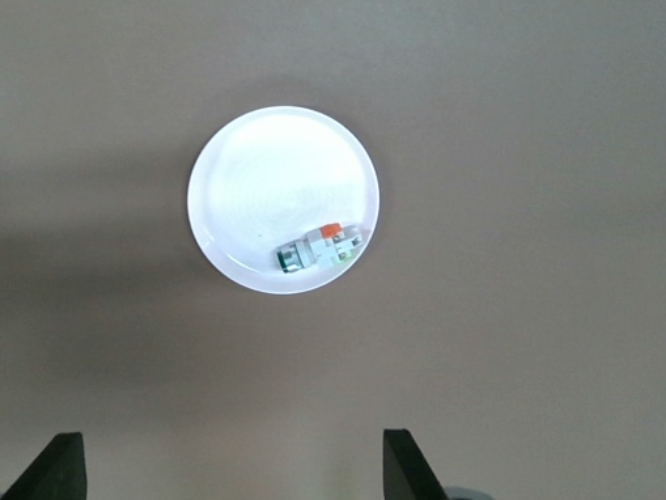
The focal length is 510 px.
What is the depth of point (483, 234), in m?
0.52
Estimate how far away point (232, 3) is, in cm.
45.2
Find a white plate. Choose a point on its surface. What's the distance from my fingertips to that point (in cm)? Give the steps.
Where the fingertips would meet: at (234, 440), depth ≈ 16.4 cm
White plate: at (283, 172), depth ≈ 49.4 cm
Ahead = object depth − fingertip depth = 49.4 − 16.4 = 33.0 cm
Right of the fingertips ≈ 2.6 cm
Down from the fingertips ≈ -14.1 cm
Total distance = √(ahead² + right² + down²) = √(33.0² + 2.6² + (-14.1)²) = 36.0 cm
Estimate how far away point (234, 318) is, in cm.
54.8
